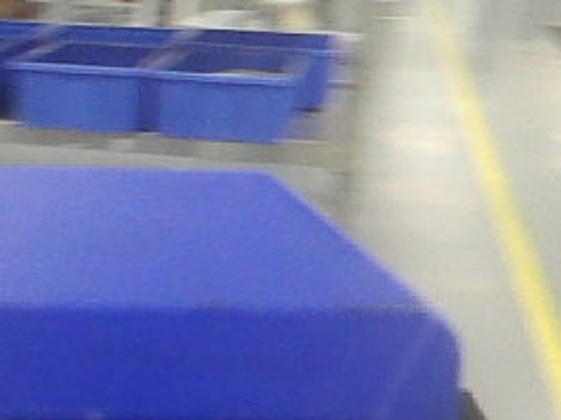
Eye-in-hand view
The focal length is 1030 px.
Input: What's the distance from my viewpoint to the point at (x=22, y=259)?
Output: 3.5 in
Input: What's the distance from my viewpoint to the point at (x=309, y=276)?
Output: 3.6 in
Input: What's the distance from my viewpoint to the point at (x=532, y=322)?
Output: 104.2 in
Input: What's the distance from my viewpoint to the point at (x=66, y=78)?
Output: 79.8 in
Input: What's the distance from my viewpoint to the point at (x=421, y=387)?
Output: 3.0 in
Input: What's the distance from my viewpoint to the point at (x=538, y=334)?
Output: 101.8 in
